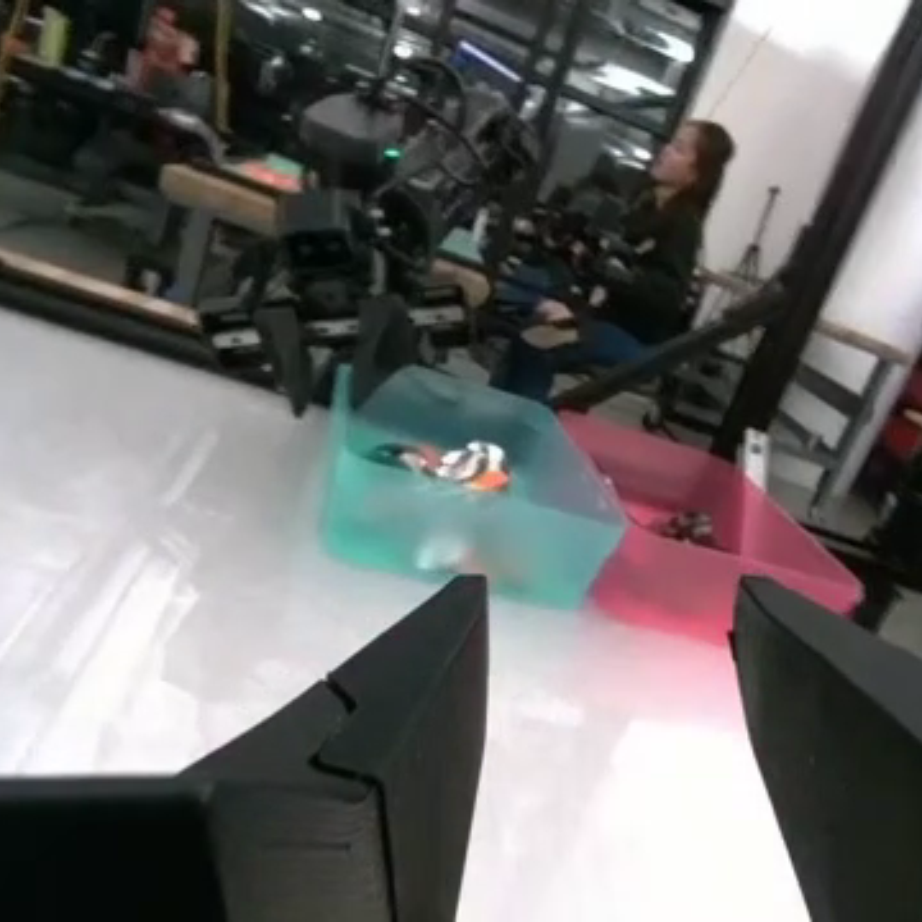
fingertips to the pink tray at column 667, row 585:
17.6 in
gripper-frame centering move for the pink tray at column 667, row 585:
2.9 in right, then 8.0 in down
